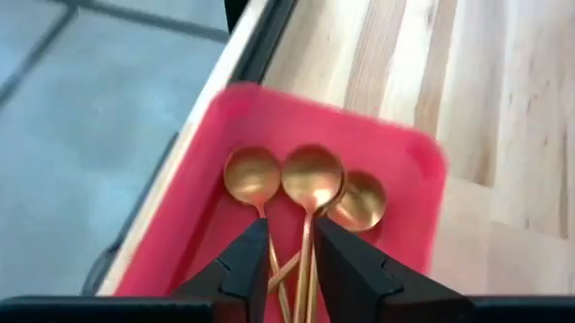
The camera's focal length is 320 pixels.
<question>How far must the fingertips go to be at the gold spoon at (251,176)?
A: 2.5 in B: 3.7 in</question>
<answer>B: 3.7 in</answer>
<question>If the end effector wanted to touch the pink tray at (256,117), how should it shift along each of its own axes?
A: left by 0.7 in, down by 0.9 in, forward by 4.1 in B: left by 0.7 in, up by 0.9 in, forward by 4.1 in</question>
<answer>B: left by 0.7 in, up by 0.9 in, forward by 4.1 in</answer>
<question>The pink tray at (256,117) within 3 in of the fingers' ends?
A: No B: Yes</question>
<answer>A: No</answer>
